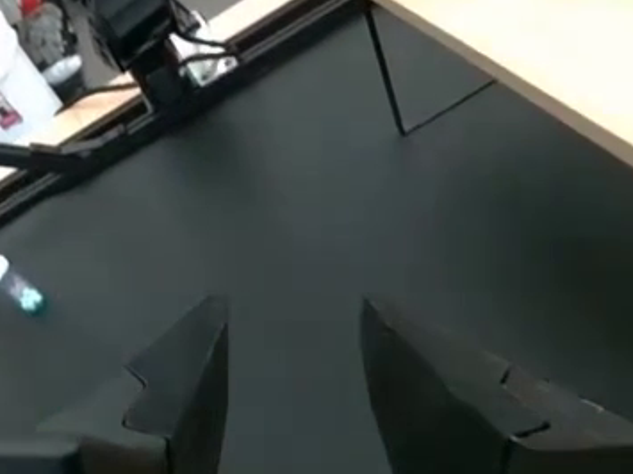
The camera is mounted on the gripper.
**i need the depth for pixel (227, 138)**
58.3 centimeters

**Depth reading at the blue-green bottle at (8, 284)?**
49.4 centimeters

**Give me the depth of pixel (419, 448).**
8.2 centimeters

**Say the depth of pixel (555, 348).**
35.4 centimeters

